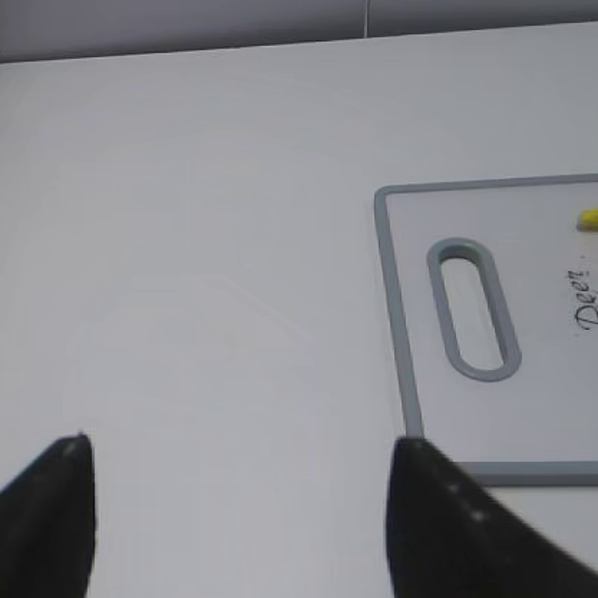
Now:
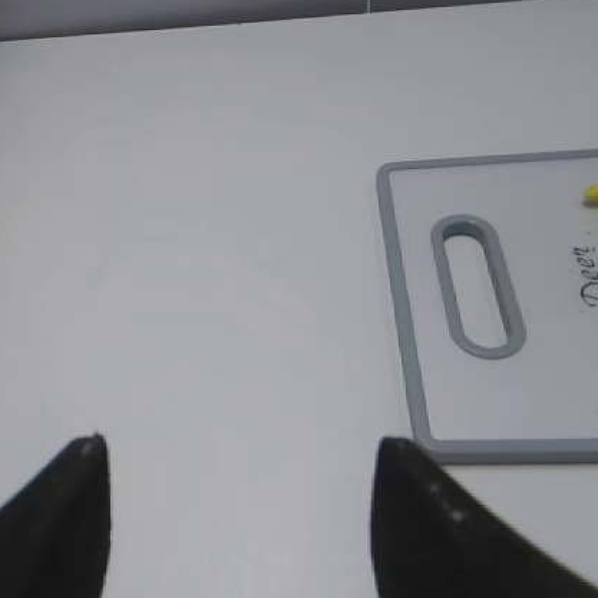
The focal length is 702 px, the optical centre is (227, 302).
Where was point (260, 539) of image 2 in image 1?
[258, 561]
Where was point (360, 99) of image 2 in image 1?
[357, 122]
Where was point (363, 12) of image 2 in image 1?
[362, 36]
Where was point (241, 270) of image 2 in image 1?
[240, 291]
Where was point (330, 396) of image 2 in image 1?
[328, 417]
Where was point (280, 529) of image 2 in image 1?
[278, 551]
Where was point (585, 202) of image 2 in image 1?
[580, 227]
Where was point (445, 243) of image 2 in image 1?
[441, 265]
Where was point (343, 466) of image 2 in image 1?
[340, 488]
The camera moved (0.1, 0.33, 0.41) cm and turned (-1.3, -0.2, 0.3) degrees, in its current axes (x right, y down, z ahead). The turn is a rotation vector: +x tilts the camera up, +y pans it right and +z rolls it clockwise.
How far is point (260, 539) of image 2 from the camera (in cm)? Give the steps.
Match in image 1: (258, 561)
Lens distortion: small
Corrected for the turn = (258, 561) rotated by (1.3, 0.2, -0.3) degrees = (261, 543)
Shift in y = 543 − 539 = 4 px, too small to triangulate
Depth ≈ 33.6 cm
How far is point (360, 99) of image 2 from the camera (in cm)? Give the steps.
Match in image 1: (357, 122)
Lens distortion: small
Corrected for the turn = (357, 122) rotated by (1.3, 0.2, -0.3) degrees = (359, 104)
Shift in y = 104 − 99 = 5 px, too small to triangulate
Depth ≈ 54.9 cm
